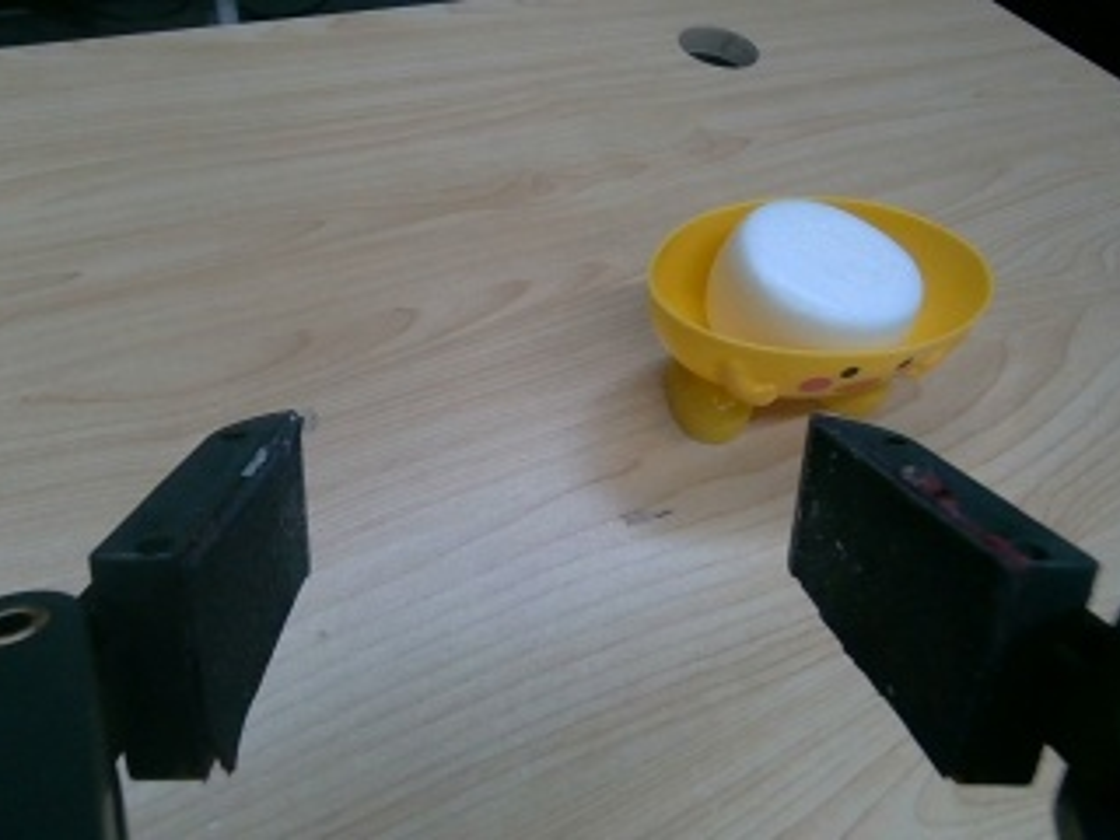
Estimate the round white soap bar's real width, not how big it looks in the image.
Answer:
Around 6.6 centimetres
